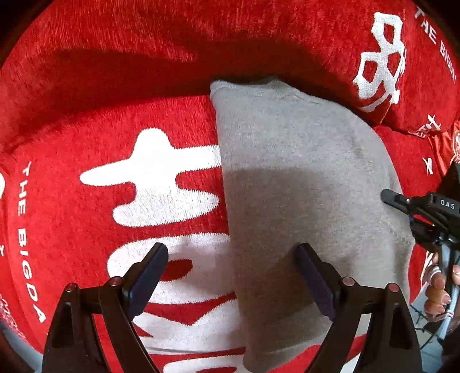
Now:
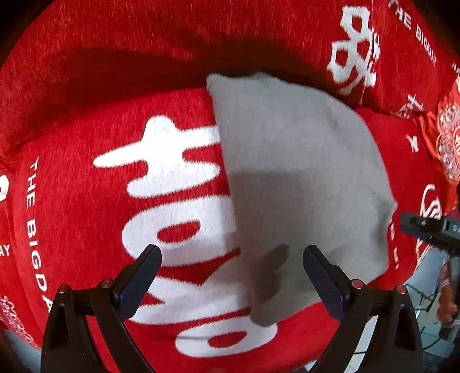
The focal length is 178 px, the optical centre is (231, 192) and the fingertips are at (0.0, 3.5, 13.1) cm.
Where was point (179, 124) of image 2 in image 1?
[175, 140]
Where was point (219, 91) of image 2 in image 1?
[224, 97]
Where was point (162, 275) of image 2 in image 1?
[150, 311]
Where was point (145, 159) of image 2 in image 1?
[133, 181]
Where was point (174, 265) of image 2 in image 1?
[162, 303]
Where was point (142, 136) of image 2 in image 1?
[132, 152]
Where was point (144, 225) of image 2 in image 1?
[131, 258]
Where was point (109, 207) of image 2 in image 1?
[95, 232]
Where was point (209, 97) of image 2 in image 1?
[212, 108]
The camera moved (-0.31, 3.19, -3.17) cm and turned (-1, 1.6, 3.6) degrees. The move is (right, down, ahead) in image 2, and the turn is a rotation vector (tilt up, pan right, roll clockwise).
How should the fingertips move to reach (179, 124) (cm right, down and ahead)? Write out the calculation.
Match in image 1: (175, 140)
Lens distortion: too large to triangulate
Depth ≈ 20.9 cm
Right of the camera ≈ -6.5 cm
Down from the camera ≈ -8.7 cm
From the fingertips = (right, down, depth) − fingertips = (-6.5, -8.7, 20.9) − (0.0, 3.5, 13.1) = (-6.5, -12.2, 7.8) cm
Would closing now pinch that exact spot? no
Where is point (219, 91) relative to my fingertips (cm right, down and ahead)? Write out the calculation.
Match in image 1: (224, 97)
Lens distortion: too large to triangulate
Depth ≈ 19.4 cm
Right of the camera ≈ -1.4 cm
Down from the camera ≈ -12.4 cm
From the fingertips = (right, down, depth) − fingertips = (-1.4, -12.4, 19.4) − (0.0, 3.5, 13.1) = (-1.4, -15.9, 6.3) cm
Would closing now pinch that exact spot? no
